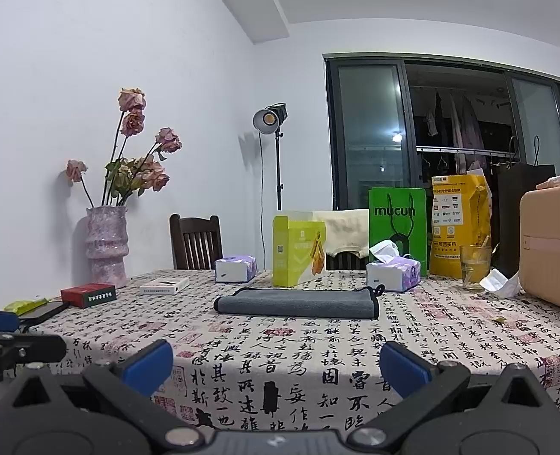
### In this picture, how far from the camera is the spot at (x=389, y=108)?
2.37 m

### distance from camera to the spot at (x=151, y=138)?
1.20 m

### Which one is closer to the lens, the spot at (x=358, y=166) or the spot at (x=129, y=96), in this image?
the spot at (x=129, y=96)

